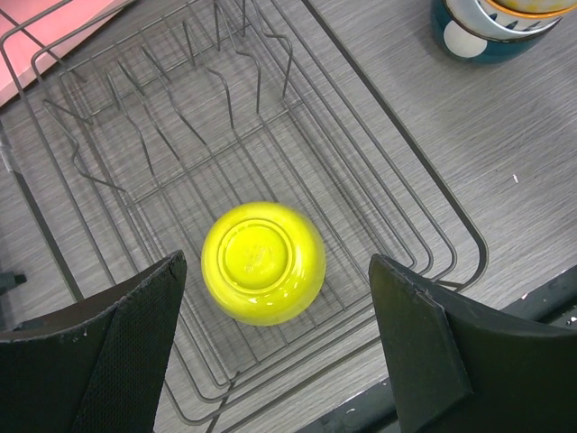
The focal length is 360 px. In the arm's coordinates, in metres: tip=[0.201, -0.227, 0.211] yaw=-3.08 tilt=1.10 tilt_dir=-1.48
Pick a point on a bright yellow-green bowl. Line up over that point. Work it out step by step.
Bright yellow-green bowl: pixel (263, 262)
Where the gripper would land: (294, 278)
Offset right in the image ~ -0.024 m
Offset up in the image ~ 0.013 m
Image right, in the arm's axes = (cos(yaw), sin(yaw)) = (cos(-3.08), sin(-3.08)) = (-0.998, -0.062)
Image up, in the arm's axes = (-sin(yaw), cos(yaw)) = (0.062, -0.998)
Move = offset right * image right + offset up * image up = -0.024 * (-0.998, -0.062) + 0.013 * (0.062, -0.998) = (0.025, -0.011) m
Goal = tip + move = (0.201, -0.227) + (0.025, -0.011) = (0.226, -0.238) m
Length of the move = sqrt(0.025**2 + (-0.011)**2) = 0.027 m
Lined up to begin with (within 0.02 m)? 0.027 >= 0.02, so no
